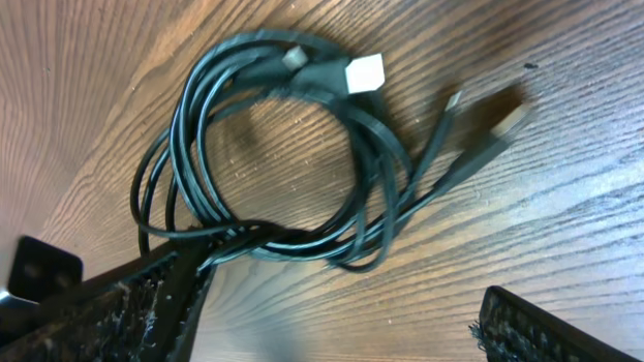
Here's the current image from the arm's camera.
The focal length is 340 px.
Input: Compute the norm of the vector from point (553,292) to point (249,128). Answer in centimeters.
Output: About 18.9 centimeters, straight-line.
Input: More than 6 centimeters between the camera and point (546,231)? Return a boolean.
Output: true
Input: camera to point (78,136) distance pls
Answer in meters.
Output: It's roughly 0.307 meters from the lens.
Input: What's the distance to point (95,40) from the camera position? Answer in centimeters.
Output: Maybe 22.3 centimeters.
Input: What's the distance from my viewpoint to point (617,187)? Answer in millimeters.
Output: 133 millimeters or so.
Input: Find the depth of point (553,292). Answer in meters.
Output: About 0.172 meters from the camera.
